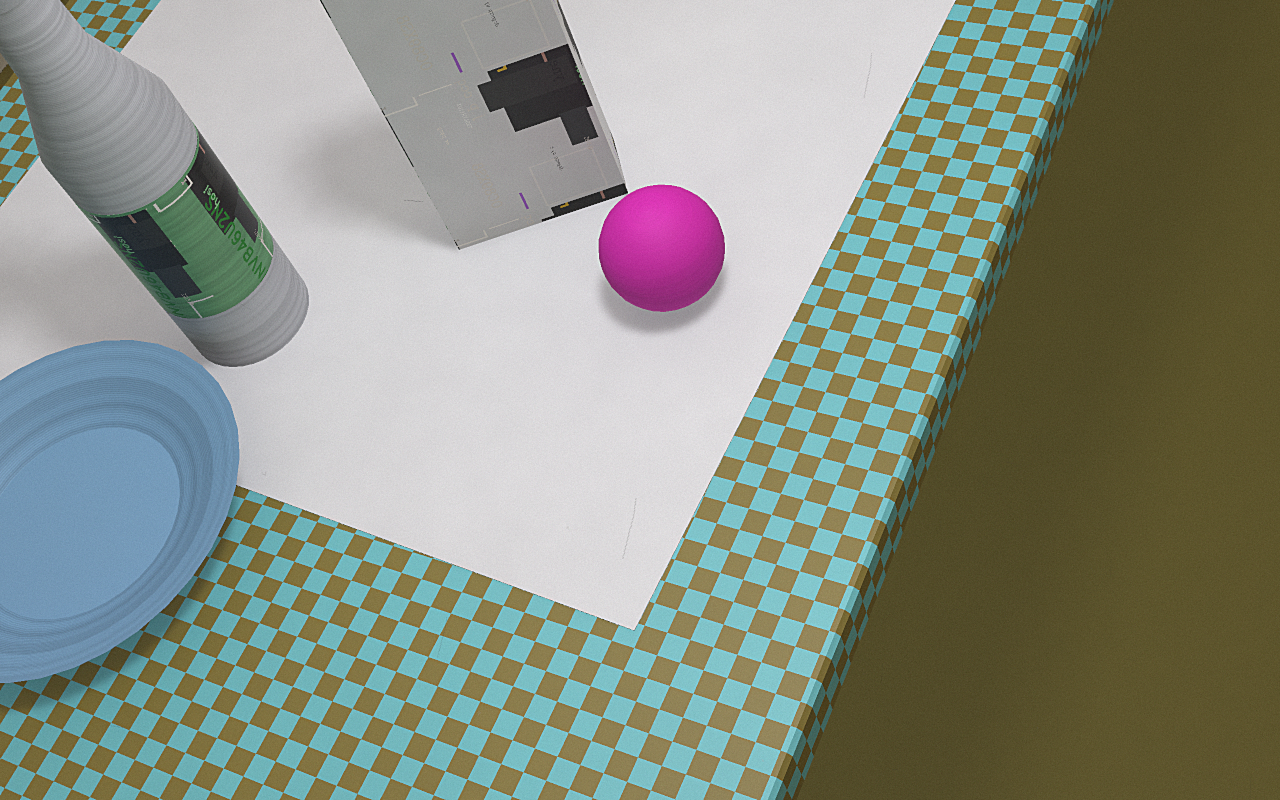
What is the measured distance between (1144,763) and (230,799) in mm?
936

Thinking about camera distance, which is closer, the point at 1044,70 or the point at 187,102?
the point at 1044,70

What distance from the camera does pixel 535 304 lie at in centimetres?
75.7

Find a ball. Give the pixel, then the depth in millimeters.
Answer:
[661,248], 692 millimeters

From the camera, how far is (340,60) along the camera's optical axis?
88.2 centimetres

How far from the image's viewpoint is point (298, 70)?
886mm

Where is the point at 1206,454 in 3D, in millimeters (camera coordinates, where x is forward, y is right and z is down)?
(1514, 517, 50)

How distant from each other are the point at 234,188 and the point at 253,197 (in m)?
0.11

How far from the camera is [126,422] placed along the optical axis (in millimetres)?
774

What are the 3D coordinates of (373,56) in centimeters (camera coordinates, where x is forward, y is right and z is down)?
(68.2, -11.0, -14.1)

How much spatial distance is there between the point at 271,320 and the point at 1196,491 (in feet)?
3.28

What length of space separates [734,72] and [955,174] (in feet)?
0.43

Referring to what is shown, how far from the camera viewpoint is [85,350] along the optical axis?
2.569 ft

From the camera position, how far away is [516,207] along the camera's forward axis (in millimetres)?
771

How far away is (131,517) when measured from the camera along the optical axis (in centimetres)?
74.4

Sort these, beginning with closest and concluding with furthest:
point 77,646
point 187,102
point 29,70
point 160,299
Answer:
point 29,70
point 77,646
point 160,299
point 187,102

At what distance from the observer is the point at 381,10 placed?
0.67 metres

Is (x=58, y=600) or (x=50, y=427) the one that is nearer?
(x=58, y=600)
